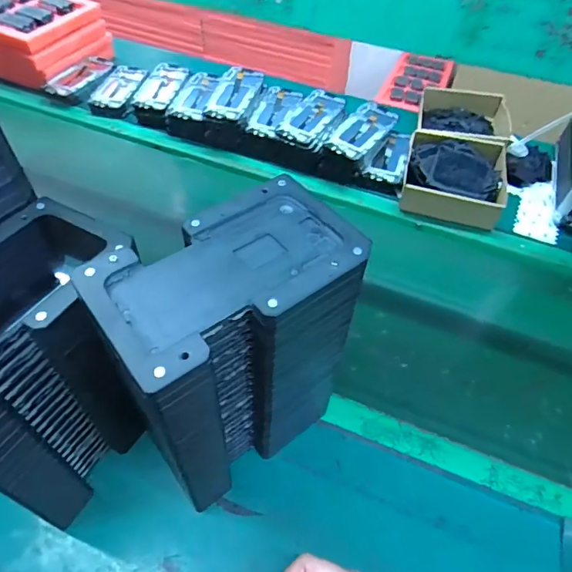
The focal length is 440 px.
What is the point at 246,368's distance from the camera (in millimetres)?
355

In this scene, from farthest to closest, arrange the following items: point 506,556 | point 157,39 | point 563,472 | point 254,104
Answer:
1. point 157,39
2. point 254,104
3. point 563,472
4. point 506,556

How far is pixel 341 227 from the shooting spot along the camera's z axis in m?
0.337

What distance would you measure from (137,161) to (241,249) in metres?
0.624

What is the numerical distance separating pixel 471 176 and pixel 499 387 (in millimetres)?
368

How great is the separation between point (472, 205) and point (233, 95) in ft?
1.583

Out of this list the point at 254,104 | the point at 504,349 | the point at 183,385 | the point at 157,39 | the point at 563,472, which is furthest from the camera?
the point at 157,39

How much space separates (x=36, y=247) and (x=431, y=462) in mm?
465

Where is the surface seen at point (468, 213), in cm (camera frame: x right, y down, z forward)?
(30.3, -12.1, 73.6)

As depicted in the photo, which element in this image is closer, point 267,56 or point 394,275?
point 394,275

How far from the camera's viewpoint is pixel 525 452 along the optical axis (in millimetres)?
524

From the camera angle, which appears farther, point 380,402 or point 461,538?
point 380,402

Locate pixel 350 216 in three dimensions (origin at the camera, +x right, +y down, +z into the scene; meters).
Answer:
(0.112, -0.121, 0.770)

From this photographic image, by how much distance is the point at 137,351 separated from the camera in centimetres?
25.9

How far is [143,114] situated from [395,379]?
2.329 feet

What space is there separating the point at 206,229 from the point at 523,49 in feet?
0.730

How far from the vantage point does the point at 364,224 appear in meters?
0.756

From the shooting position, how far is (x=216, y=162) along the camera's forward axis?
872 mm

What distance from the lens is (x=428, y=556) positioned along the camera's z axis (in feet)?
1.486

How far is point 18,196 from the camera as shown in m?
0.376

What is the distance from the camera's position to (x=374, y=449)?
1.669ft

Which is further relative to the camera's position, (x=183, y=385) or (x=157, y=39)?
(x=157, y=39)

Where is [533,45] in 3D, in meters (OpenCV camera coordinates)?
(0.123, -0.119, 0.219)
